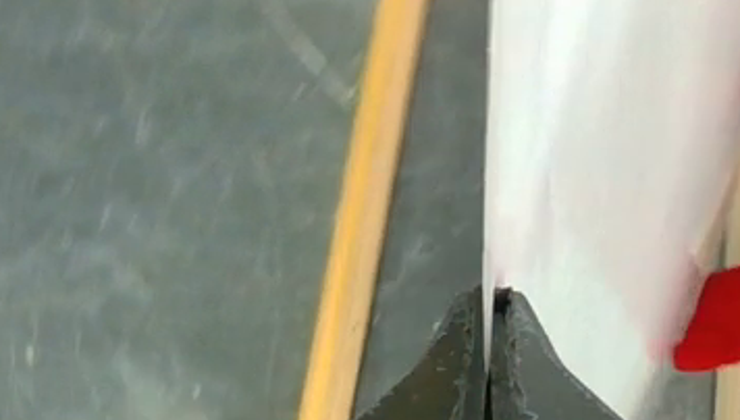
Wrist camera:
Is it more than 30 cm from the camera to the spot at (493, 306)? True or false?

False

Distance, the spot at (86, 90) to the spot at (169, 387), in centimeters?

14.1 cm

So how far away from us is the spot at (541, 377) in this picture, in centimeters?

10.1 cm

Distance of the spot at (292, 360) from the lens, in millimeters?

447 mm

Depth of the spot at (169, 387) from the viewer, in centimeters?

43.0 cm

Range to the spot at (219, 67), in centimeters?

44.7 cm

